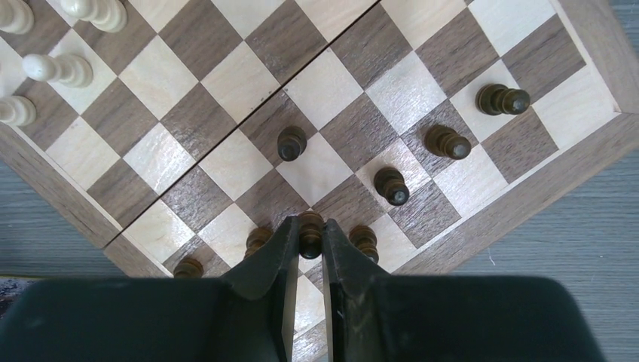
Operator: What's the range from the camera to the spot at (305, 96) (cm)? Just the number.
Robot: 16.5
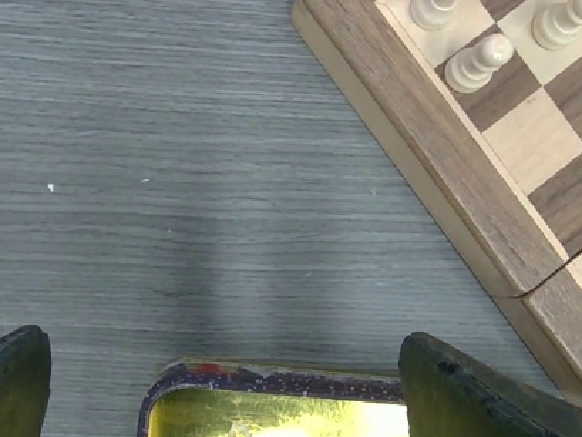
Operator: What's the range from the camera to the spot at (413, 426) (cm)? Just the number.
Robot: 13.5
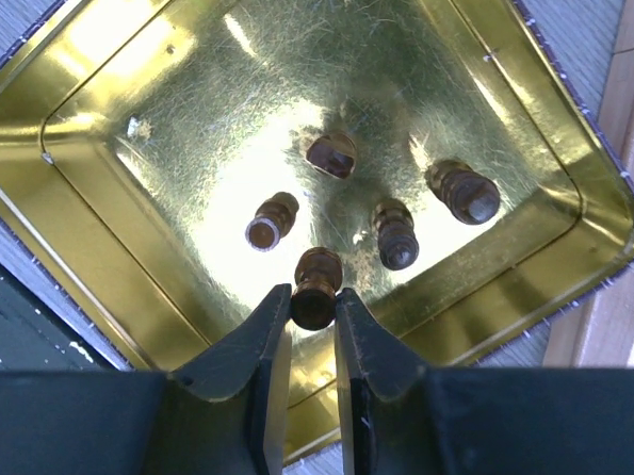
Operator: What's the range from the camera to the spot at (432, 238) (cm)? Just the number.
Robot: 19.2
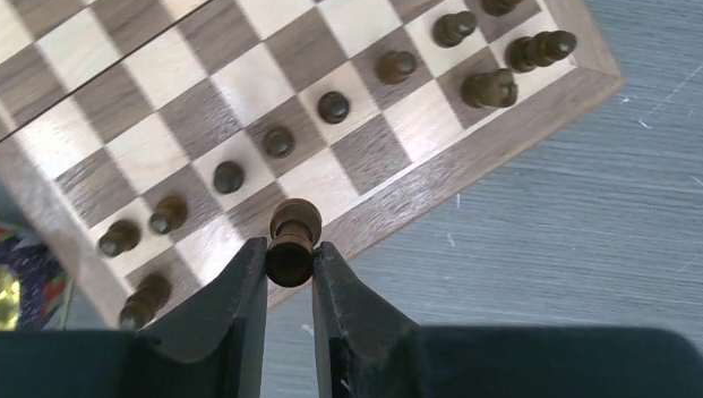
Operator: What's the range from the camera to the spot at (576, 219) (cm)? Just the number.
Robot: 29.2
